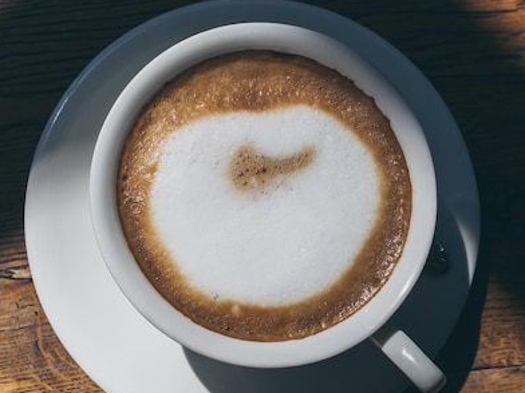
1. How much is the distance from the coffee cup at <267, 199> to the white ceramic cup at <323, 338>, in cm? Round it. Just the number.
4
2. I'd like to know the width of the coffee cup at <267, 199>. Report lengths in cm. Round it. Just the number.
10
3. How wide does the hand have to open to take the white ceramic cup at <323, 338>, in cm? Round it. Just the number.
10
